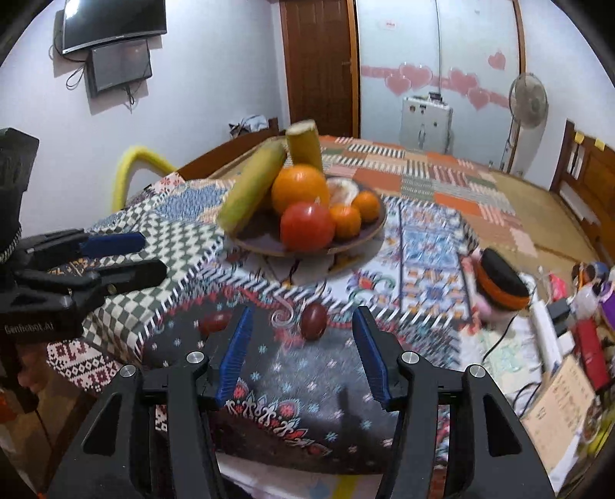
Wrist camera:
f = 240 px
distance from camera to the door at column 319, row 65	2025 mm
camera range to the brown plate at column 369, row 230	231 mm
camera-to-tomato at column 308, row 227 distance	193 mm
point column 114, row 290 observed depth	96 mm
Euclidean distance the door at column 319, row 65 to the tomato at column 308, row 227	2783 mm
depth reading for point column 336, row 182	310 mm
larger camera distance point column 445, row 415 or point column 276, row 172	Point column 276, row 172
